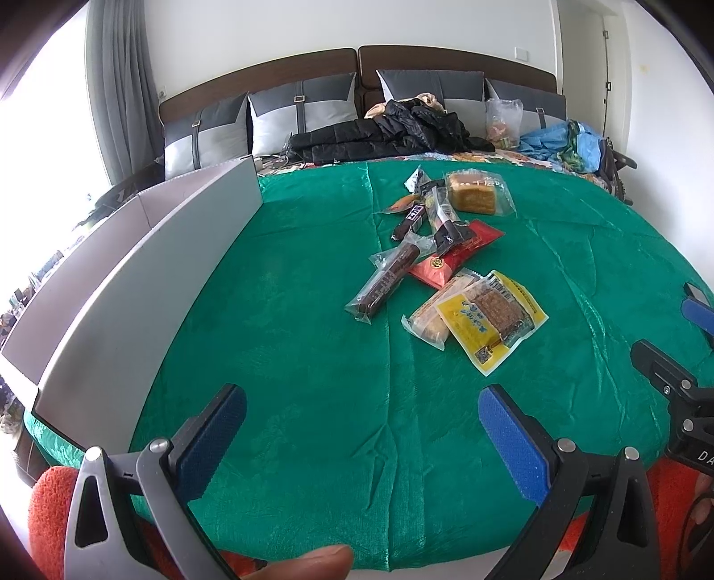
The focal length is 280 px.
- Compute the depth of the green cloth at x=290, y=357 in camera coordinates. I need it in inches.
- 8.7 inches.
- At which pixel can you see a yellow packet, and how far away, in inches?
- x=491, y=319, 8.3 inches
- From the camera, how far is the white open box at x=147, y=250 in inches?
- 7.8 inches.
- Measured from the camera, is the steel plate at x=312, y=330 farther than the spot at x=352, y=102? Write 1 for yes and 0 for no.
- There isn't a steel plate in this view.
- At which pixel can you see a red packet, and how far away, in inches?
- x=455, y=257, 10.4 inches
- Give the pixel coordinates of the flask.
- I don't see any flask in this image.
- Estimate depth: the spot at x=416, y=308. I need it in inches.
- 9.8 inches.
